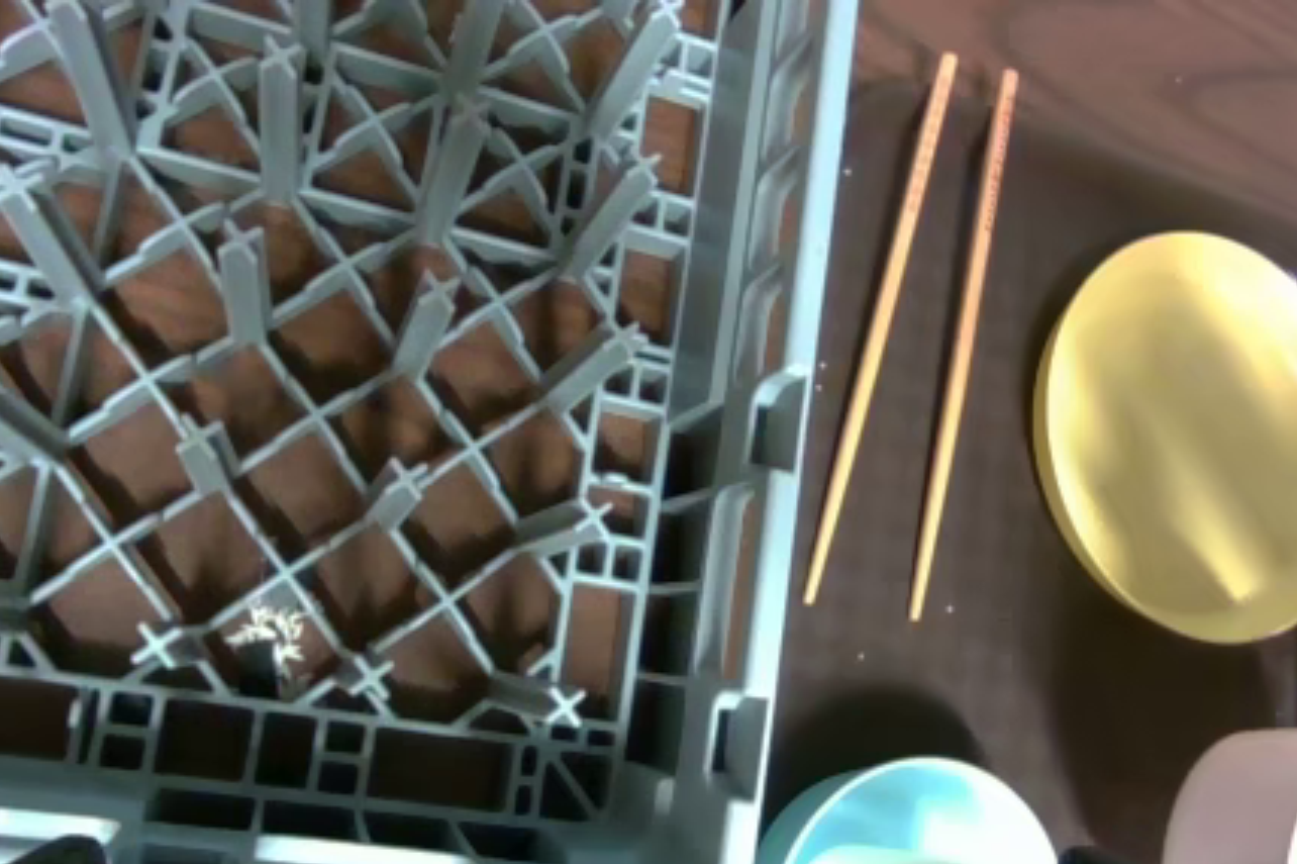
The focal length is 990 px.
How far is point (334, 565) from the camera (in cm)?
33.9
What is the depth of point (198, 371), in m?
0.331
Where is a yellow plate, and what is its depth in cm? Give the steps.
Position in the image: (1201, 435)
Edges: (1200, 234), (1200, 638)
Size in the image = 638 - 234 = 404 px
Physical size ≈ 18.3 cm
Depth = focal length · physical size / size in the image = 990 · 18.3 / 404 = 44.8 cm
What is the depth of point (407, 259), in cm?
35.2
